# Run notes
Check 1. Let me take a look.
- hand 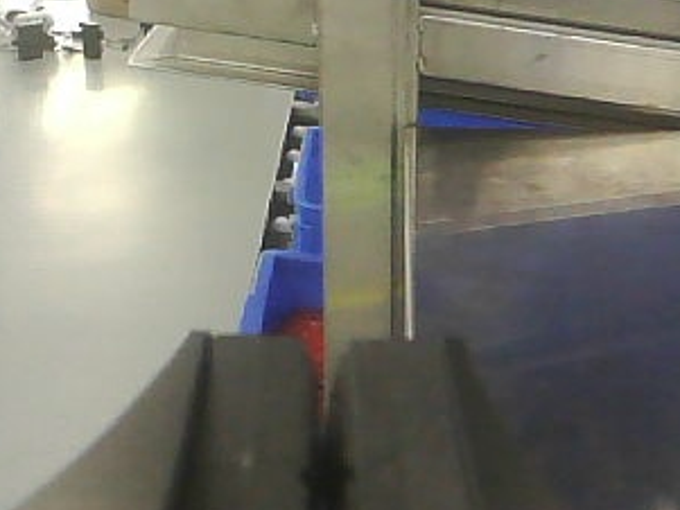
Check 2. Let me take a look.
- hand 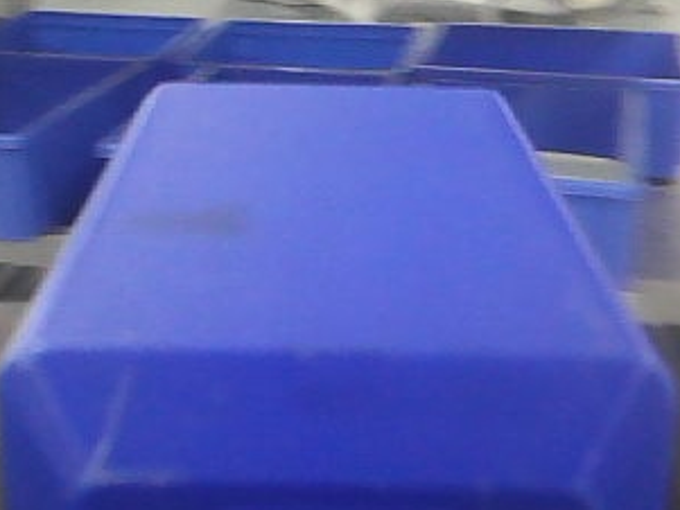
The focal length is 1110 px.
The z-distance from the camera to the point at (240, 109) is 12.1 cm.
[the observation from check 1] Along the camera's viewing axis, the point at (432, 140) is 71.1 cm out.
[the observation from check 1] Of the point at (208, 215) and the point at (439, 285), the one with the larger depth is the point at (208, 215).
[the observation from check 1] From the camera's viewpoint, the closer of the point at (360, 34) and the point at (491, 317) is the point at (491, 317).
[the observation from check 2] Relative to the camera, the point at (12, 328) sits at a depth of 10.1 cm.
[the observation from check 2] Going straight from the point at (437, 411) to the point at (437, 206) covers 2.7 cm.
